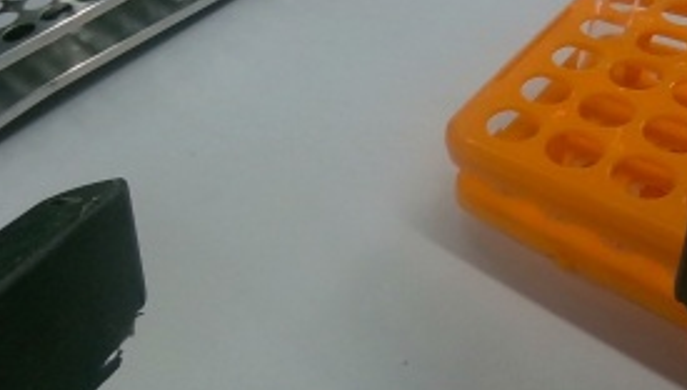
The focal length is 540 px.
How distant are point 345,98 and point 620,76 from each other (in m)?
0.134

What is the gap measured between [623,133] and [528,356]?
79 millimetres

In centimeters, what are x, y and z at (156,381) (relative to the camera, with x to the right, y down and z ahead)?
(-6.7, 6.7, 19.5)

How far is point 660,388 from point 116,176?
0.250m

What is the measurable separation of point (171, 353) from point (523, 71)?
0.167 m

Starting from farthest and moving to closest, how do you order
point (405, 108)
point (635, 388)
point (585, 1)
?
point (405, 108) → point (585, 1) → point (635, 388)

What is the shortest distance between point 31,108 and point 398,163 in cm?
23.2

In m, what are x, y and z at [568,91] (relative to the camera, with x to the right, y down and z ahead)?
(0.081, -0.037, 0.191)

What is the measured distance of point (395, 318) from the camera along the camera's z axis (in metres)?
0.194

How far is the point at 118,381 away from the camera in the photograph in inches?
7.81

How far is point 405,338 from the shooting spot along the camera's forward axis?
0.188 metres

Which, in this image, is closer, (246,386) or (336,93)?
(246,386)

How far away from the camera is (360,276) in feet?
0.684

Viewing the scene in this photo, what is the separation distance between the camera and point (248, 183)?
0.254m

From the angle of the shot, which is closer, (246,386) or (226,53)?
(246,386)

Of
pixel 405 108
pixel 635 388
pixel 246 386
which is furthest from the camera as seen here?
pixel 405 108

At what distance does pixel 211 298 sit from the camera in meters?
0.215

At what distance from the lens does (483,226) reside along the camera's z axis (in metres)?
0.214

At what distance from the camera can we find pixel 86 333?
0.073m

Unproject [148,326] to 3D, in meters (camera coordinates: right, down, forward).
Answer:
(-0.075, 0.051, 0.212)

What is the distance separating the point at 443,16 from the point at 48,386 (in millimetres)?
299

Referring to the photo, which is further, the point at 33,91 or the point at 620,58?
the point at 33,91

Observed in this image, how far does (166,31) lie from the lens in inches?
14.38
